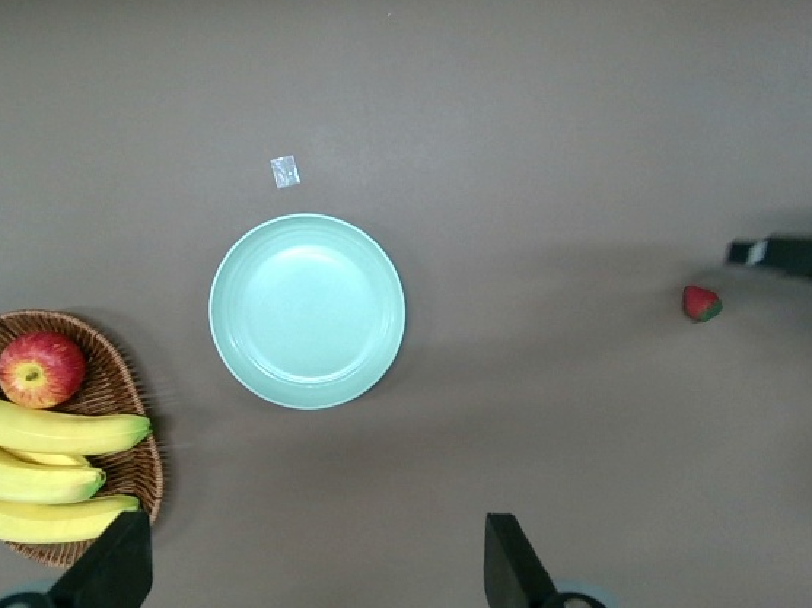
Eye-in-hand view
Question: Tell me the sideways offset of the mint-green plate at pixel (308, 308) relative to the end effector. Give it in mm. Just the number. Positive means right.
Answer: -40

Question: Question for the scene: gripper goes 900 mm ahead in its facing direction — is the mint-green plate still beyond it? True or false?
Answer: false

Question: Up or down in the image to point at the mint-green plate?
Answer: up

